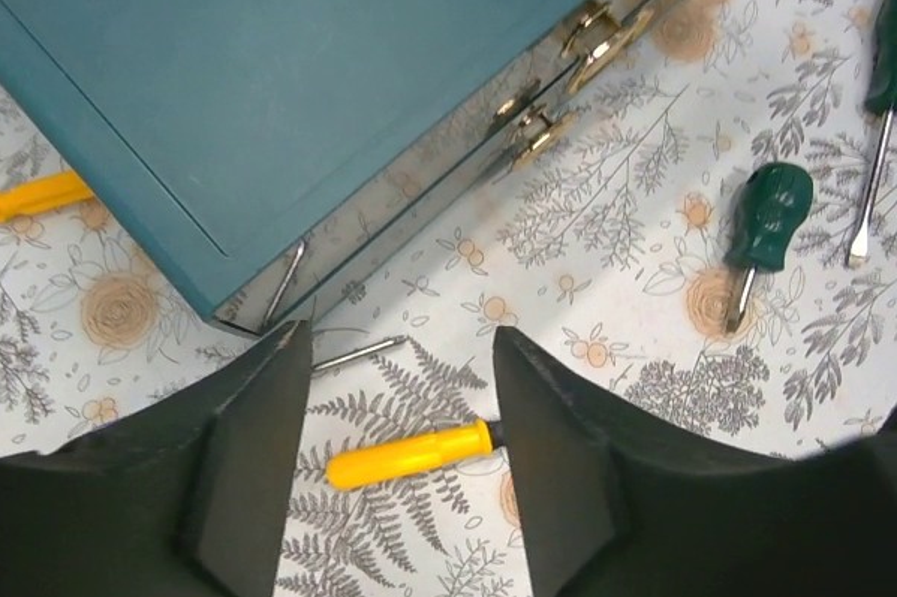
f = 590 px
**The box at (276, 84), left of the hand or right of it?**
left

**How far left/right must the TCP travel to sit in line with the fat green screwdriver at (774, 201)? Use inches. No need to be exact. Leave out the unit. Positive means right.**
+8

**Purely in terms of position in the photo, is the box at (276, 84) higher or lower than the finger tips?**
Higher.

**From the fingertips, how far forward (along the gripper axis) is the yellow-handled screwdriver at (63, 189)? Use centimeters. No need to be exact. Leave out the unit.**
14

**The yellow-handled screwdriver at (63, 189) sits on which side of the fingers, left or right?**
left

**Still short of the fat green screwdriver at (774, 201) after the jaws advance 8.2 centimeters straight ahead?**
Yes.

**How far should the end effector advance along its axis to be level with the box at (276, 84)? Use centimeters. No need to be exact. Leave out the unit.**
6

